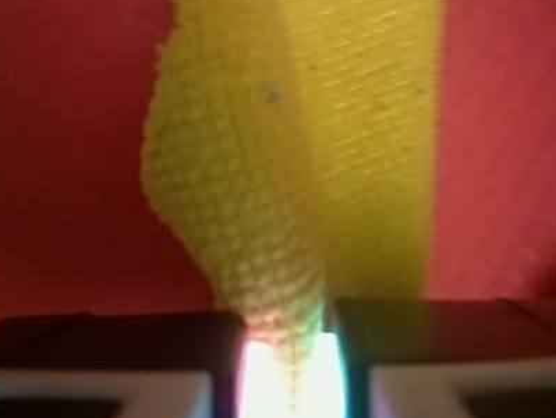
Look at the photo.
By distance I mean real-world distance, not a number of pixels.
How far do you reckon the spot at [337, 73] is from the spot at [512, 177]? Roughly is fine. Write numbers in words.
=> six centimetres
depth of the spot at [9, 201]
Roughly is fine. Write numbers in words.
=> ten centimetres
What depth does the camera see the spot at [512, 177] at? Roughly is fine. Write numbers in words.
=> twelve centimetres
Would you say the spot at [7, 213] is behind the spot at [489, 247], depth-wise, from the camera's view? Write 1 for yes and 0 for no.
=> 0
